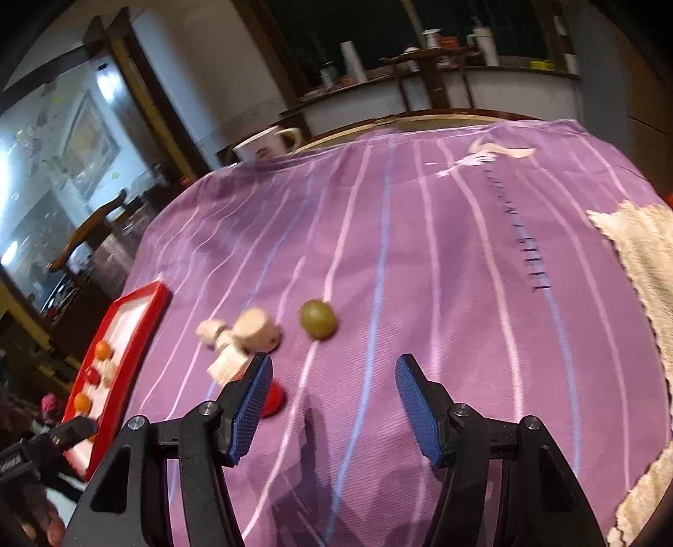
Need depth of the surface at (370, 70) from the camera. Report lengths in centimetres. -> It's roughly 108.7 centimetres from the lens.
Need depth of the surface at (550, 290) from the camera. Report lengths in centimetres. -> It's roughly 13.2 centimetres from the lens.
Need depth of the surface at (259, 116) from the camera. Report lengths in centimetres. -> It's roughly 140.1 centimetres from the lens.
